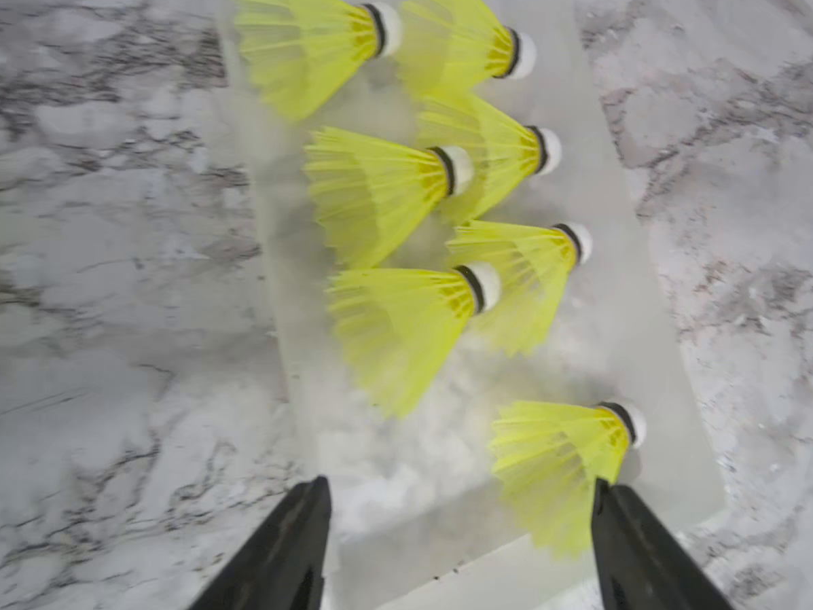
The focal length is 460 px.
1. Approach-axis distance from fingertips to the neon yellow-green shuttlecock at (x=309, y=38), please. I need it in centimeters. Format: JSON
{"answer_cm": 15.4}
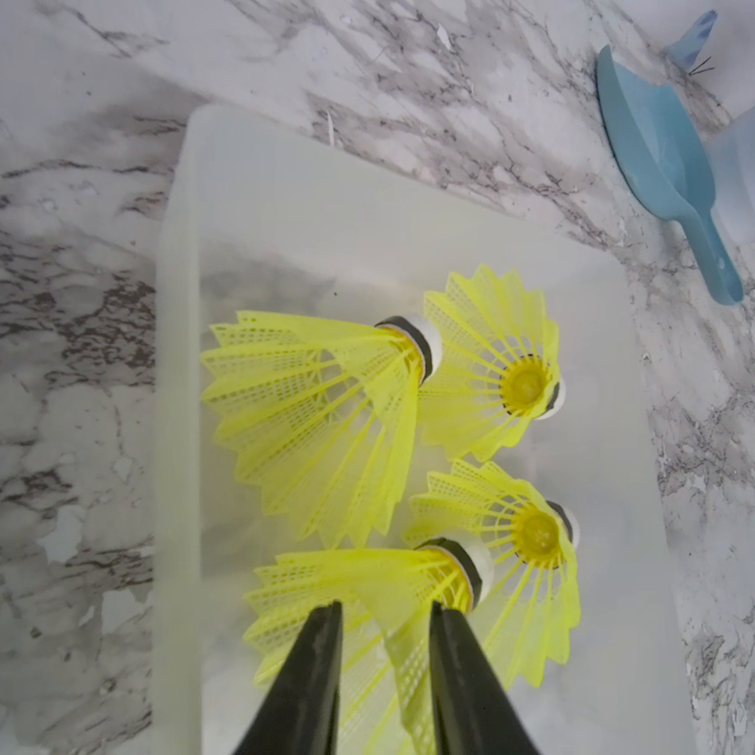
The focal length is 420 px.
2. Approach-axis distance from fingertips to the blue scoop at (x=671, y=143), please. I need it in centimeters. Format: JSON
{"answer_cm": 35.7}
